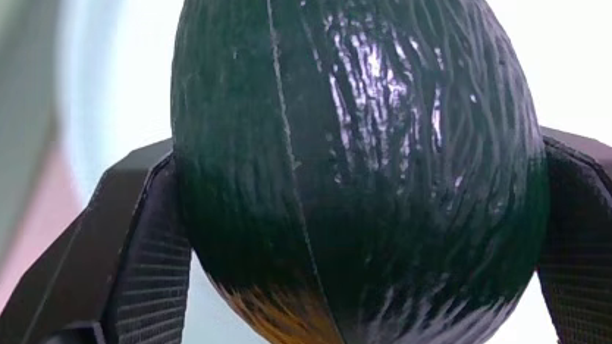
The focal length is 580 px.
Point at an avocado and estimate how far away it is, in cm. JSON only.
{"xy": [358, 146], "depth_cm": 6.4}
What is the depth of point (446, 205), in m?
0.066
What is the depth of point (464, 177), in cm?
6.7
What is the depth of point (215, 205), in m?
0.072
